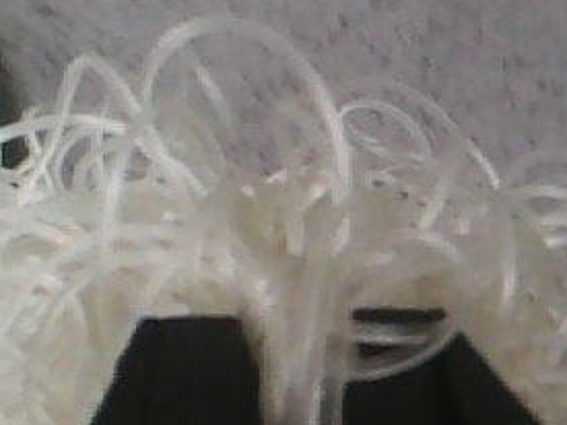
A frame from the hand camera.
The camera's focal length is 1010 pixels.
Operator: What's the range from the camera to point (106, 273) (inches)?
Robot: 5.7
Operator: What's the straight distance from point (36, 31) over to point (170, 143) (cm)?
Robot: 13.4
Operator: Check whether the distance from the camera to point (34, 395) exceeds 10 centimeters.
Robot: yes
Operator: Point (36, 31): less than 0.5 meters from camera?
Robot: yes
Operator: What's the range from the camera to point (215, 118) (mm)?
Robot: 290
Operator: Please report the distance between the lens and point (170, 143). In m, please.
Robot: 0.172
